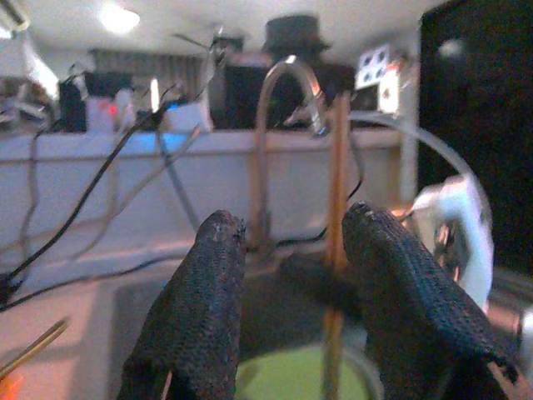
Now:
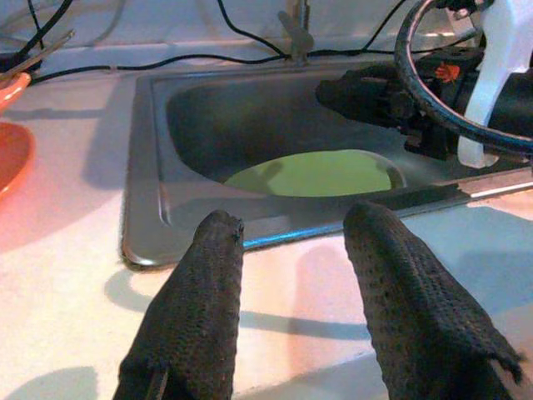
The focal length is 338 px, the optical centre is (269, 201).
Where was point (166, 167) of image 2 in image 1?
out of view
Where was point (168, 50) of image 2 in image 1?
[146, 254]
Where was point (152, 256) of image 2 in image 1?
out of view
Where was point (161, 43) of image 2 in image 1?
[140, 248]
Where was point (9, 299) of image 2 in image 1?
out of view
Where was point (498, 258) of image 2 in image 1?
out of view
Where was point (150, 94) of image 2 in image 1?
[127, 311]
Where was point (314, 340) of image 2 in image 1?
out of view
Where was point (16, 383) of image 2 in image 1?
out of view
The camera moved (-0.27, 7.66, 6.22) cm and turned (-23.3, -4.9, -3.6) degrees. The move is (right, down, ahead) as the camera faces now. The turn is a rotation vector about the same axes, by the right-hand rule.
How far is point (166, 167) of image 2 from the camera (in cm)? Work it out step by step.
In image 1: out of view, so can't triangulate
Estimated depth ≈ 25.3 cm
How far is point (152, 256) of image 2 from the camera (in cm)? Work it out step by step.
In image 1: out of view, so can't triangulate
Estimated depth ≈ 16.9 cm
